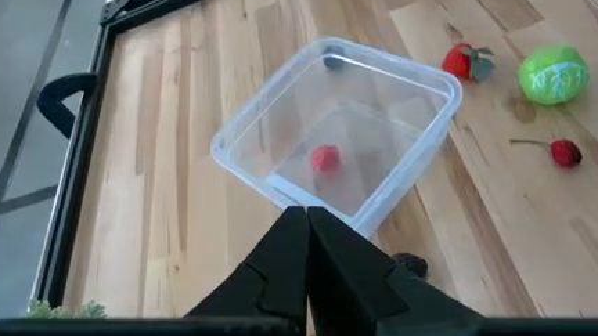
Is a leftward sweep from the image centre the one that risks meeting the bright green ball at pixel (553, 73)?
a. no
b. yes
a.
If one arm comes in from the left edge of the photo and another from the right, which arm is nearer to the red strawberry at pixel (464, 62), right or left?
a. right
b. left
a.
Seen from the wrist camera, if the gripper carried a box over to the red strawberry at pixel (464, 62), which way would the gripper move, right or left?
a. left
b. right
b.
